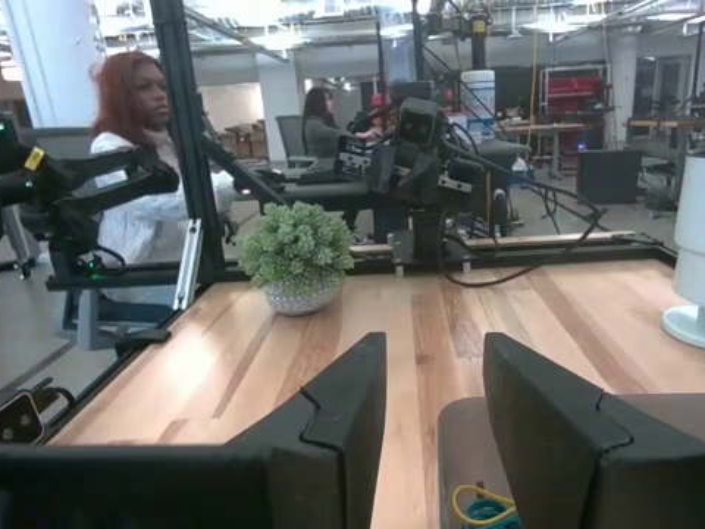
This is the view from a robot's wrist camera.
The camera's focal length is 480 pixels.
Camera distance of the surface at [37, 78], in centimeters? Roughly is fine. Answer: 358 cm.
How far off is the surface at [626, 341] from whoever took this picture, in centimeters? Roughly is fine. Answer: About 49 cm from the camera.
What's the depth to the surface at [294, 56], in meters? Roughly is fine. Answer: 4.02 m or so.
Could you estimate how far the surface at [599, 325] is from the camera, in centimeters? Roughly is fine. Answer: Its depth is about 53 cm.
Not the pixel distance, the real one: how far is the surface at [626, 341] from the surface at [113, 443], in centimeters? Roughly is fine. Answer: Somewhere around 51 cm.
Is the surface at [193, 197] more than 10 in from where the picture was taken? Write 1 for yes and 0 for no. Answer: 1
